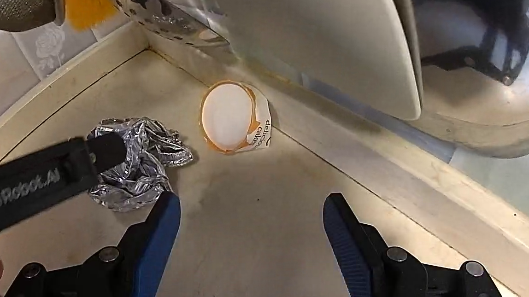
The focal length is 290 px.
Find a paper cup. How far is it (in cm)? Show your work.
Position in the image: (234, 118)
Endpoints: (233, 81), (237, 153)
Size in pixels = sqrt((237 - 233)**2 + (153 - 81)**2) = 72 px
Real size ~ 4.8 cm
Depth = focal length * real size / size in pixels = 290 * 4.8 / 72 = 19.3 cm
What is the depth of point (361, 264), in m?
0.077
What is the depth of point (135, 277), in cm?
7.0
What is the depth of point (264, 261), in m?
0.141
